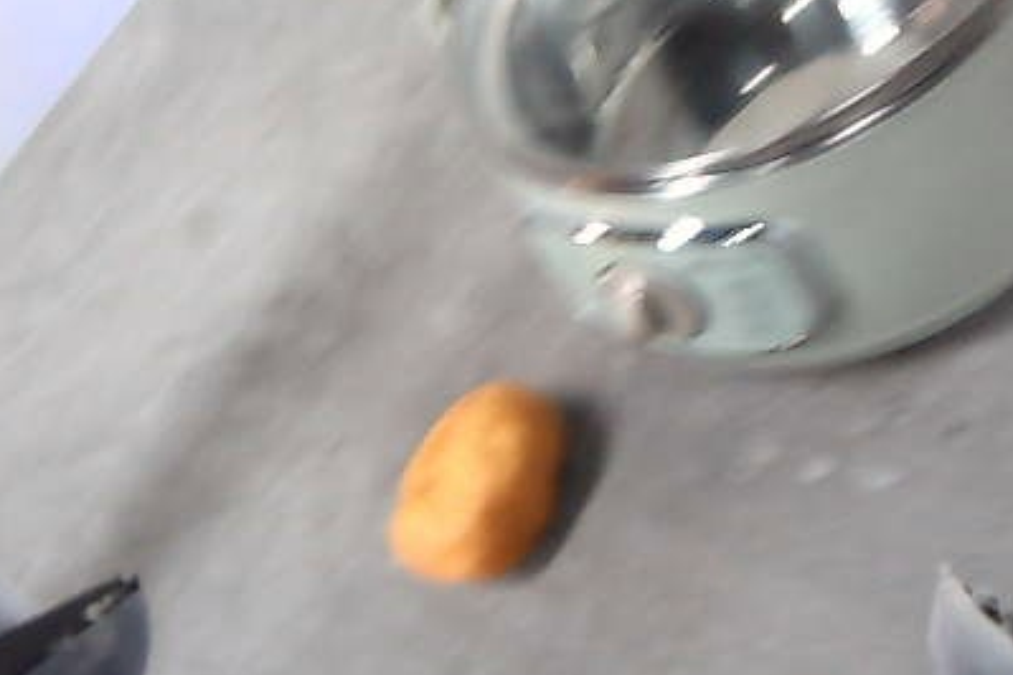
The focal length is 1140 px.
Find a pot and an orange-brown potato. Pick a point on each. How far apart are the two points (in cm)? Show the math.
Pot: pixel (785, 41), depth ≈ 53.3 cm
Orange-brown potato: pixel (476, 506), depth ≈ 45.4 cm
Gap across the image ≈ 25.0 cm
Depth gap = 53.3 - 45.4 = 7.9 cm
Distance = sqrt(gap across the image^2 + depth gap^2) = sqrt(25.0^2 + 7.9^2) = 26.2 cm
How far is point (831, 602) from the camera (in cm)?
41.6
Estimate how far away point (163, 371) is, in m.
0.668
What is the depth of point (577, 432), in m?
0.511
